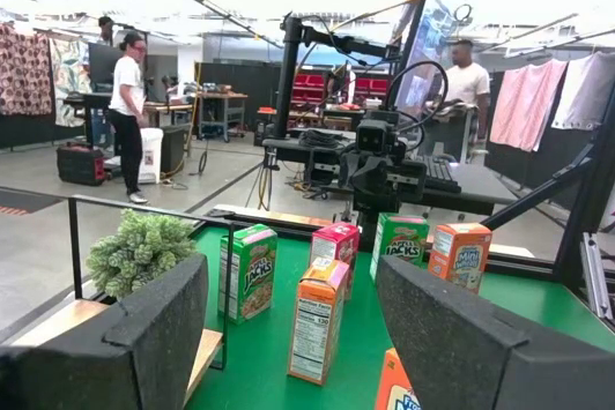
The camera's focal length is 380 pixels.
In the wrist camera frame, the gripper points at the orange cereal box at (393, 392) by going down.
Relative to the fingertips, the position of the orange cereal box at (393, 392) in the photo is lower.
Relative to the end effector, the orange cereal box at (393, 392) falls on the right.
